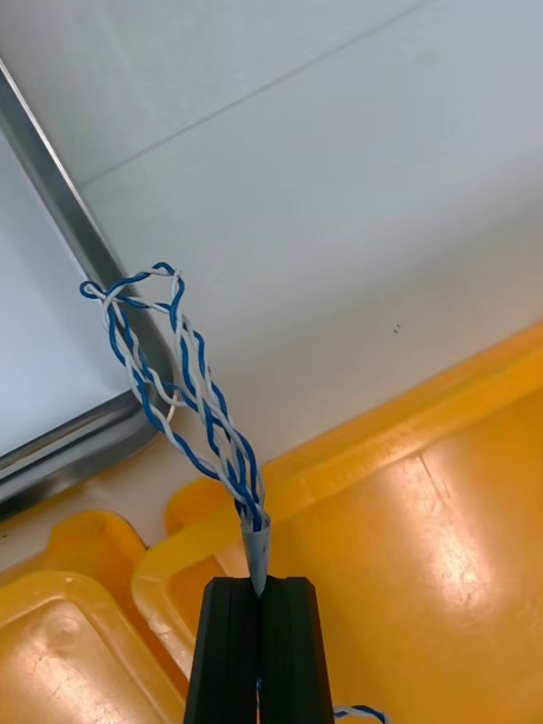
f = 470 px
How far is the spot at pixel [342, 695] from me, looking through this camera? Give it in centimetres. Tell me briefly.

The spot at pixel [342, 695] has a depth from the camera of 29.7 cm.

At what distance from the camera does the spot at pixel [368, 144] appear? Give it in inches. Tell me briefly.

The spot at pixel [368, 144] has a depth from the camera of 9.4 in.

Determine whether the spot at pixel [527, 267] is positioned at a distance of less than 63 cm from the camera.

yes

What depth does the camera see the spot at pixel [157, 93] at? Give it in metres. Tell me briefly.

The z-distance from the camera to the spot at pixel [157, 93] is 0.224 m.

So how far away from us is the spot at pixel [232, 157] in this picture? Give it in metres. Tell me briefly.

Seen from the camera, the spot at pixel [232, 157] lies at a depth of 0.233 m.

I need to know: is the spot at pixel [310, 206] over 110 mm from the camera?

yes

